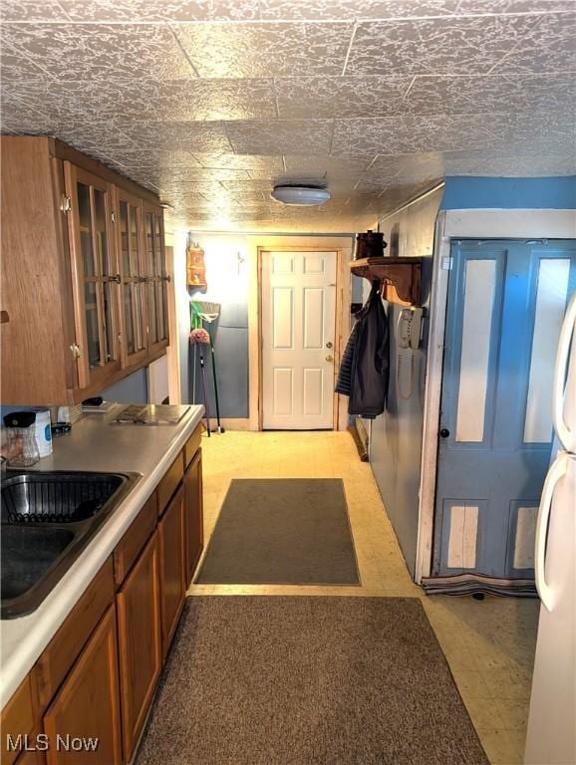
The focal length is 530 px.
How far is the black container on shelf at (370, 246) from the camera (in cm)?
362.1
